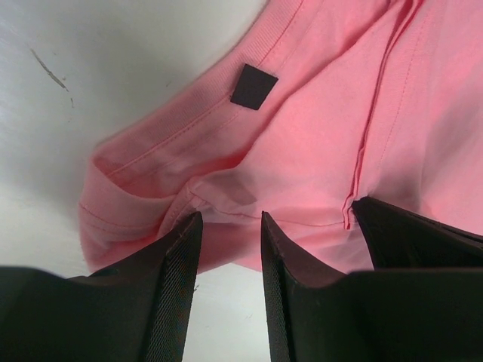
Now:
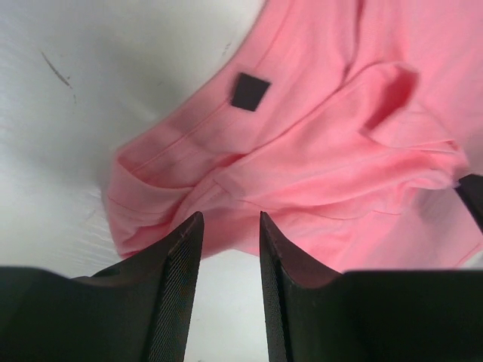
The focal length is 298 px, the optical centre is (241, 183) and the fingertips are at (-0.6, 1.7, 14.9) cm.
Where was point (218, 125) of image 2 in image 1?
[214, 123]
